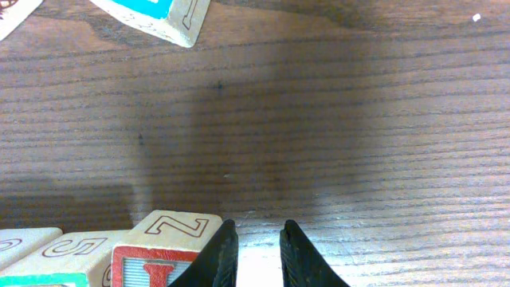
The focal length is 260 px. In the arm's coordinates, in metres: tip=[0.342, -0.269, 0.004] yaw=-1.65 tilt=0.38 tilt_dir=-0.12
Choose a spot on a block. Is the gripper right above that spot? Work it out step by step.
Block: at (160, 247)
Where the gripper would land: (254, 222)
Error right in the picture ≈ -0.029 m
Error up in the picture ≈ 0.003 m
Picture right, in the arm's axes = (cos(yaw), sin(yaw)) = (cos(-1.65), sin(-1.65)) = (-0.079, -0.997)
Picture up, in the arm's axes = (-sin(yaw), cos(yaw)) = (0.997, -0.079)
Move = error right × picture right + error up × picture up = -0.029 × (-0.079, -0.997) + 0.003 × (0.997, -0.079) = (0.005, 0.029) m
Target = tip + move = (0.342, -0.269) + (0.005, 0.029) = (0.347, -0.240) m
Length of the move = √(0.005² + 0.029²) = 0.029 m
Lined up (within 0.02 m)? 0.029 ≥ 0.02, so no
